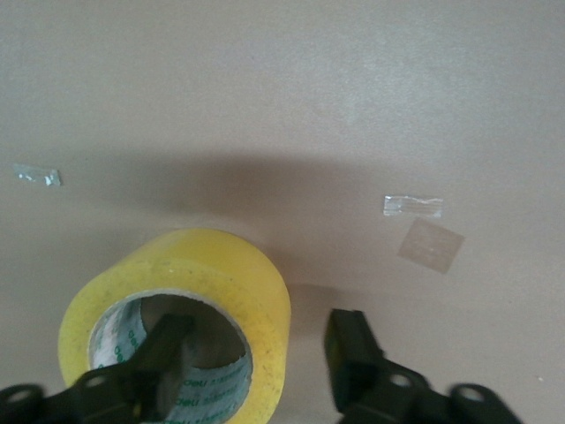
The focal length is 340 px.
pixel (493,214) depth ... 7.1in
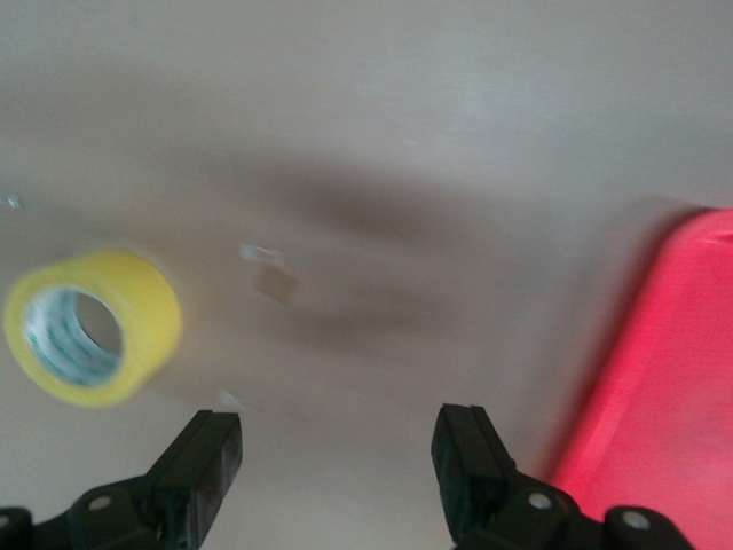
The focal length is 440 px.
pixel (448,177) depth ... 11.7in
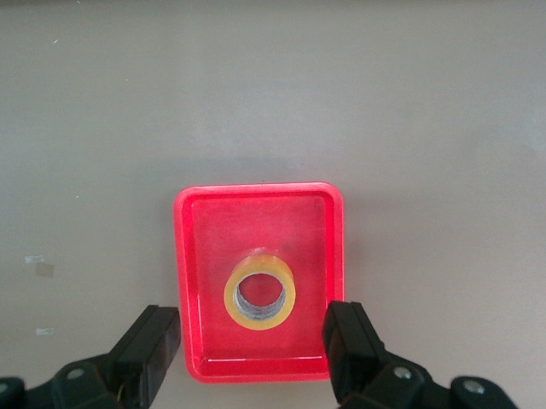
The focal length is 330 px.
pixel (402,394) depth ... 4.3in
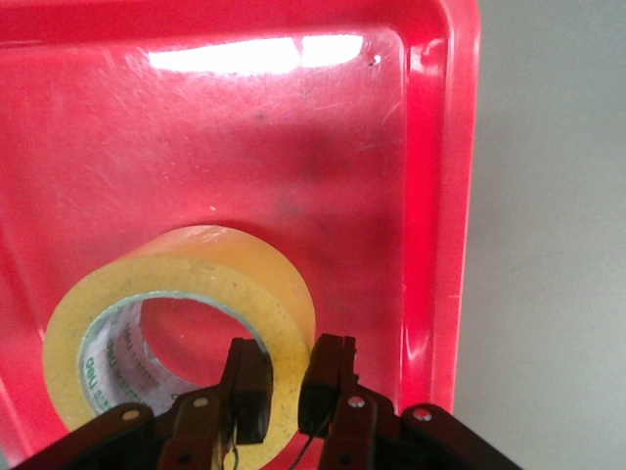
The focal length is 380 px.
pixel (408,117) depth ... 7.5in
